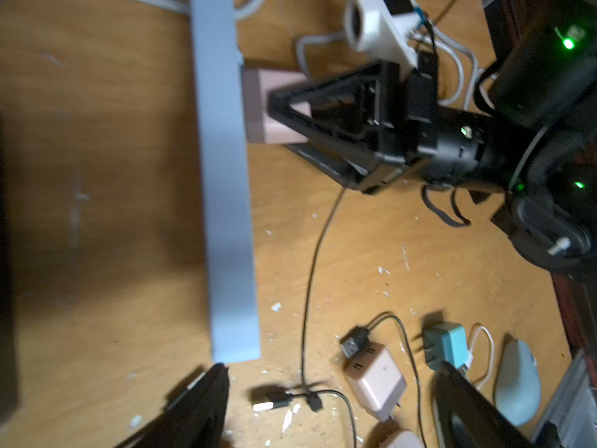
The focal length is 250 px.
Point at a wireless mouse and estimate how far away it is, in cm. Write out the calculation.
Position in the image: (518, 391)
Edge pixels: (497, 378), (540, 387)
Size in the image = √((540 − 497)² + (387 − 378)²) = 44 px
Actual size ≈ 5.7 cm
Depth = focal length × actual size / size in the image = 250 × 5.7 / 44 = 32.4 cm
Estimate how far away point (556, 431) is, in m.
0.401
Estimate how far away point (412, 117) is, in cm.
14.6
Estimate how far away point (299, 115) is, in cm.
16.7
